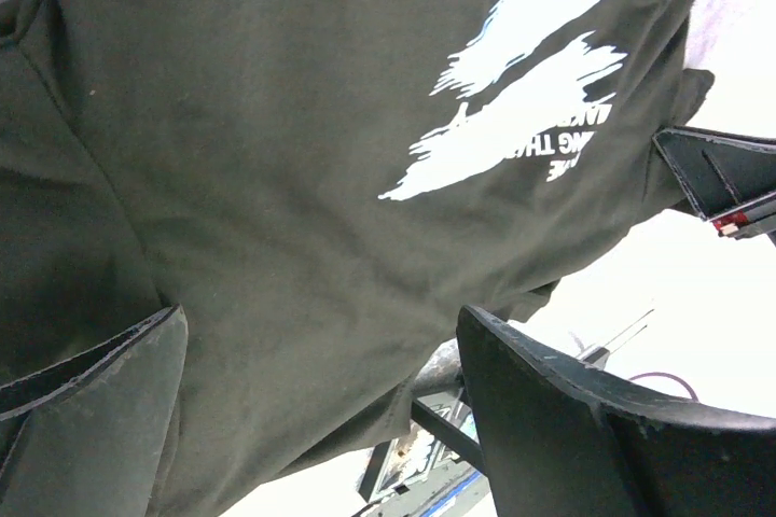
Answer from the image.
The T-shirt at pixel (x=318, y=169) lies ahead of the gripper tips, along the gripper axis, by 62mm.
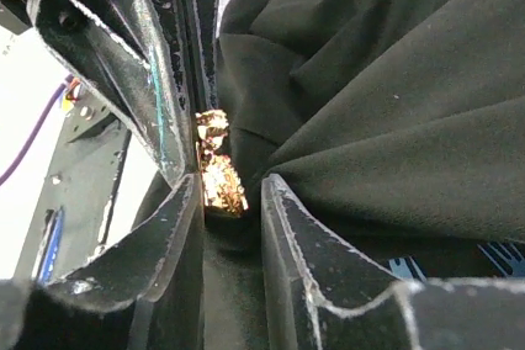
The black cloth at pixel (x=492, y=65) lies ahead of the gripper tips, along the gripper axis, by 32mm.
